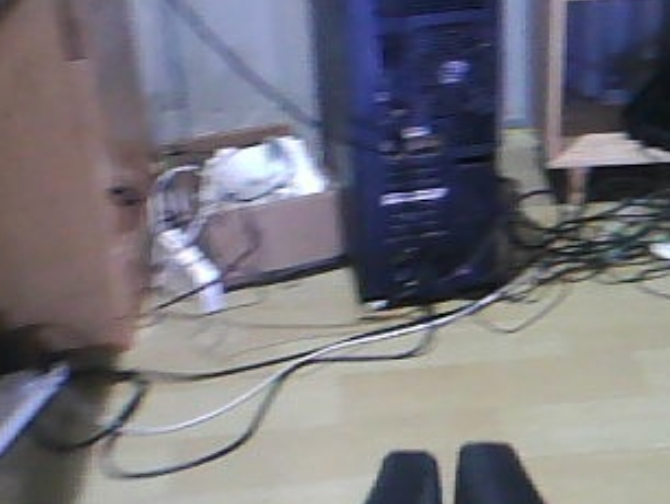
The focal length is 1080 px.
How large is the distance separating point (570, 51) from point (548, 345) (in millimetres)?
870

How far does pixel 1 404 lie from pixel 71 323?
0.178m

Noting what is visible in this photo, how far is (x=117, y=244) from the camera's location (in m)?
1.785

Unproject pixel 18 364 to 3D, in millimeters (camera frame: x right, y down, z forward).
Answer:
(-497, 179, 1785)

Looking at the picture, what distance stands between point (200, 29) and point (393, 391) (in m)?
1.043

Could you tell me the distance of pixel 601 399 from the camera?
161.9 cm

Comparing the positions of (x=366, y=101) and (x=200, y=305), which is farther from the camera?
(x=200, y=305)

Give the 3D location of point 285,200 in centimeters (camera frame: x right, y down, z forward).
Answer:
(-8.6, -9.1, 194.3)

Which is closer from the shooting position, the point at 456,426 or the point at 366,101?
the point at 456,426

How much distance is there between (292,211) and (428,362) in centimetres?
39.9

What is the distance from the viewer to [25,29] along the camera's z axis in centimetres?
131.9

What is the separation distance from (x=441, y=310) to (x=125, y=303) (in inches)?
20.82

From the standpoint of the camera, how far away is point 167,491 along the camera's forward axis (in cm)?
152.2

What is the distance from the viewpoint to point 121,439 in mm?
1634

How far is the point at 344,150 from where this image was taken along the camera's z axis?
1847 mm

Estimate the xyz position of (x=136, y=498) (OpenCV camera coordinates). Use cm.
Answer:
(-26.7, 33.6, 151.4)

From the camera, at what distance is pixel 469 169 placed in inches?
70.62

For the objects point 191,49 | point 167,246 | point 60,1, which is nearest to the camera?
point 60,1

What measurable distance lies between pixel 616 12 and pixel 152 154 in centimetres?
104.8

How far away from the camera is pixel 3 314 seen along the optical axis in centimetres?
179.9

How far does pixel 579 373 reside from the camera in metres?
1.689

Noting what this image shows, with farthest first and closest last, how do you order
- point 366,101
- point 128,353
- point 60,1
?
point 128,353 > point 366,101 > point 60,1
